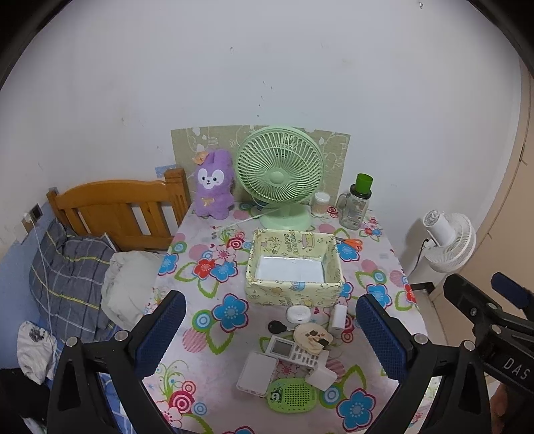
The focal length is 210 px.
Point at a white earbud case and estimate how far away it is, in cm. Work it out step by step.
Position in the image: (298, 314)
Edge pixels: (285, 315), (311, 315)
Apparent span = 311 - 285 = 26 px
Physical span ≈ 5.5 cm
Depth = focal length * physical span / apparent span = 210 * 5.5 / 26 = 44.4 cm
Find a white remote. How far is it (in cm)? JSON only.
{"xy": [294, 353], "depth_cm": 35.1}
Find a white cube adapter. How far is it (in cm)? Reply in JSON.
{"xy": [321, 376], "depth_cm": 29.7}
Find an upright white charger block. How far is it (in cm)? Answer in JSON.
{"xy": [338, 316], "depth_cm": 38.6}
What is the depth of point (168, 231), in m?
0.841
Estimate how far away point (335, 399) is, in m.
0.286
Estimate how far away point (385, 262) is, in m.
0.555
